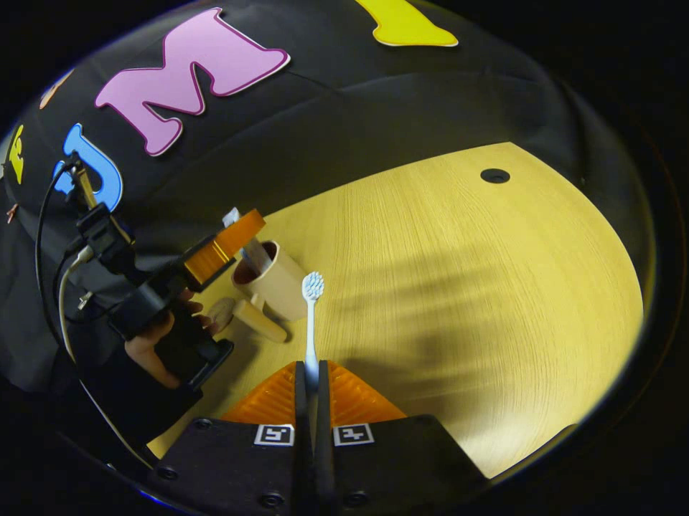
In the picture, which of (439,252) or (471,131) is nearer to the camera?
(439,252)

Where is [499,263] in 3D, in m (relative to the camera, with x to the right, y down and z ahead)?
(0.179, 0.005, 0.220)

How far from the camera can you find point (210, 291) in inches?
17.77

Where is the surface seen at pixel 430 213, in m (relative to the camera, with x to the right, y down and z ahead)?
(0.128, -0.073, 0.320)

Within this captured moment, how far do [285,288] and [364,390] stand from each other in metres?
0.18

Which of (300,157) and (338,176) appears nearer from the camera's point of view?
(300,157)

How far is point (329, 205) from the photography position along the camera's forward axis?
1.508 ft

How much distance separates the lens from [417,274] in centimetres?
26.4

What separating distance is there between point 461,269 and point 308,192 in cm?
38.8

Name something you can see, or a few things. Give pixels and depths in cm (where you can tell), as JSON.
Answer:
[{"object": "toothbrush", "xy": [311, 322]}, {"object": "counter", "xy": [458, 287], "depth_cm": 22.8}]

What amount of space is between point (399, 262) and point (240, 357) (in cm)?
27.3

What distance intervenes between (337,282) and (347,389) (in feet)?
0.70

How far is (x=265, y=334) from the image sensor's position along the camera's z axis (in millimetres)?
242

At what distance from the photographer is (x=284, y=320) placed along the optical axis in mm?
297

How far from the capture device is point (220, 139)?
341mm

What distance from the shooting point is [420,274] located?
0.26m

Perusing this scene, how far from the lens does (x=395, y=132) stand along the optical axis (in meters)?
0.37

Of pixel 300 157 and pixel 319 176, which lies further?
pixel 319 176
